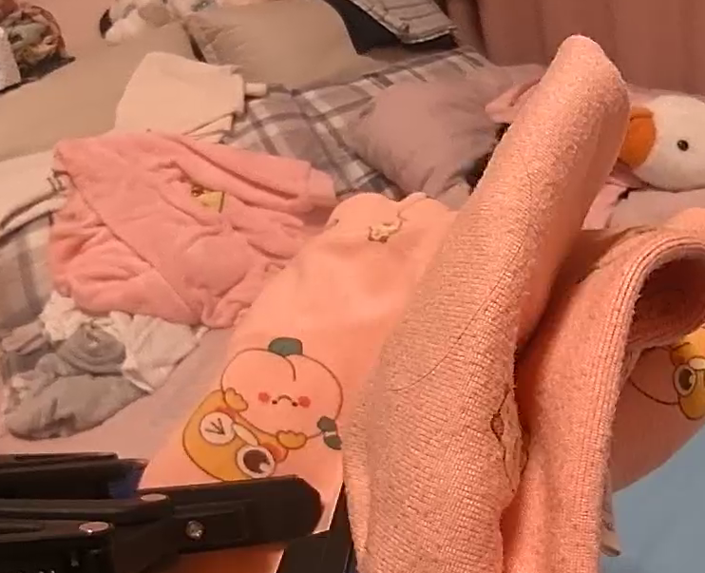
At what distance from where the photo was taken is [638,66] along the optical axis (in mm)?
1319

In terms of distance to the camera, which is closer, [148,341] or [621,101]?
[621,101]

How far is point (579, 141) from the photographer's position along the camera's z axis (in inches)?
3.21

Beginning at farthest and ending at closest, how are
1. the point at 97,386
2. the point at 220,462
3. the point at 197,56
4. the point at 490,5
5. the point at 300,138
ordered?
the point at 490,5 > the point at 197,56 > the point at 300,138 > the point at 97,386 > the point at 220,462

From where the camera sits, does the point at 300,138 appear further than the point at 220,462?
Yes

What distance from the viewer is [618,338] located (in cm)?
7.1

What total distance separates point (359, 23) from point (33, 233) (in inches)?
35.92

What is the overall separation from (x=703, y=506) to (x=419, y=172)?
0.755 m

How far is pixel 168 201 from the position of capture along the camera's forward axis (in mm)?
857

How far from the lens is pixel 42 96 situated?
973 millimetres

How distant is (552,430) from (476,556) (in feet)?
0.062

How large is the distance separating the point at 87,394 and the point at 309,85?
0.822m

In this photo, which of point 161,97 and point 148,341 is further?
point 161,97

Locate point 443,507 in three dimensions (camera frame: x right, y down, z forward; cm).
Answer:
(1.0, 2.6, 6.4)

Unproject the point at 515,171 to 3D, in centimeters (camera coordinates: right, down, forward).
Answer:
(2.3, -1.6, 8.0)

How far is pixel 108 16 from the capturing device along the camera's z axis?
124.3 centimetres

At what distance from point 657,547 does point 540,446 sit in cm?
33.4

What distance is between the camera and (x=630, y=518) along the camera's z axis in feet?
1.138

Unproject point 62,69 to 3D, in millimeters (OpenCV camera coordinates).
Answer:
(-593, -442, 1028)

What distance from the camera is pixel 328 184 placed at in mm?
905

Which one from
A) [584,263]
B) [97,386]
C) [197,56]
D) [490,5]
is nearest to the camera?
[584,263]

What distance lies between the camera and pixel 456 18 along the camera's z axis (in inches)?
65.23

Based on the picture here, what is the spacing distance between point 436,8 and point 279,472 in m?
1.626
